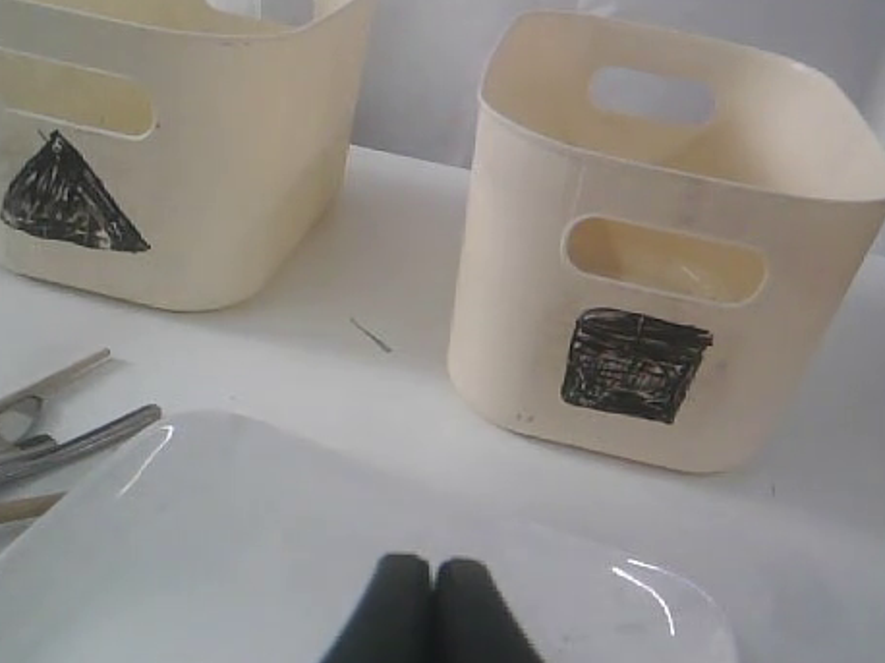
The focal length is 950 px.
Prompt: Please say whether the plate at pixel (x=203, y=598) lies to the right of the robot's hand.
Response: Nope

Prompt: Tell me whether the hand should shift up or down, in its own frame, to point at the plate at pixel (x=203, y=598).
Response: Down

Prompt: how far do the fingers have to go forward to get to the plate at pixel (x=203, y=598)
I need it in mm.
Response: About 200 millimetres

